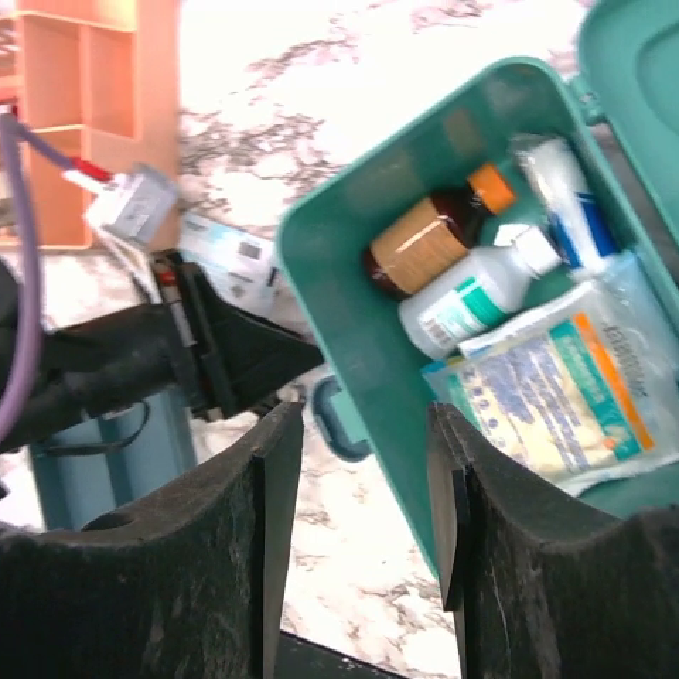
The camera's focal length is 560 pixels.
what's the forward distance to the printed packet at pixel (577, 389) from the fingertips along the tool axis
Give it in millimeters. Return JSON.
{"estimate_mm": 85}
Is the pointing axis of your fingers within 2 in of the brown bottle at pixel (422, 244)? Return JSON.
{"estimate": false}
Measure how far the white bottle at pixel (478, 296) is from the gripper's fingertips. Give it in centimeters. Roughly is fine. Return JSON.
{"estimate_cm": 19}
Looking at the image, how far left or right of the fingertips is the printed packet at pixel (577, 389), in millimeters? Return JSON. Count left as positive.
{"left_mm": -108}
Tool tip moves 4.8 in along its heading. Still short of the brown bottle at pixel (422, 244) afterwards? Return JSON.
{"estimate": true}
